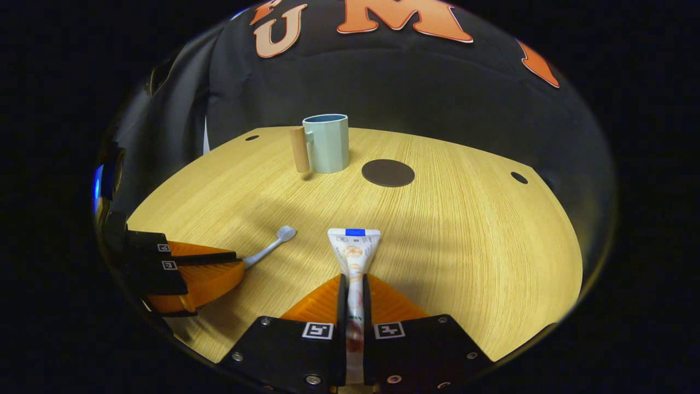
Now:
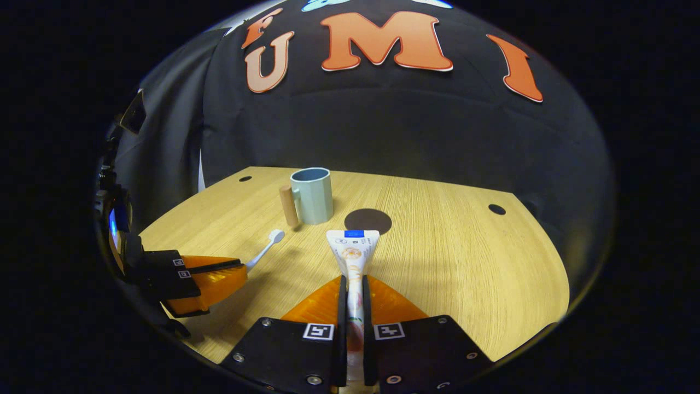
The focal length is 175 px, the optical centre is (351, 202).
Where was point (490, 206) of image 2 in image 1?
[512, 173]
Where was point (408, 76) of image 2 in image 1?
[428, 41]
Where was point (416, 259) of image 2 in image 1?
[446, 212]
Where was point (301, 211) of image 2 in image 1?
[313, 158]
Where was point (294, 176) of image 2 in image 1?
[307, 120]
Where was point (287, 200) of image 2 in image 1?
[299, 142]
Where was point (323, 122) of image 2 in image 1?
[338, 79]
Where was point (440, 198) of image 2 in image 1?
[462, 158]
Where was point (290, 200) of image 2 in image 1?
[302, 143]
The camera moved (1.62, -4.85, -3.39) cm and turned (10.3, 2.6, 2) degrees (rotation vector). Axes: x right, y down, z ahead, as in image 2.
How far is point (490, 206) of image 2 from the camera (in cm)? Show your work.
Match in image 1: (512, 173)
Lens distortion: too large to triangulate
Depth by eye ≈ 34.5 cm
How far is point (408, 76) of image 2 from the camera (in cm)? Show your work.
Match in image 1: (428, 41)
Lens distortion: too large to triangulate
Depth by eye ≈ 30.5 cm
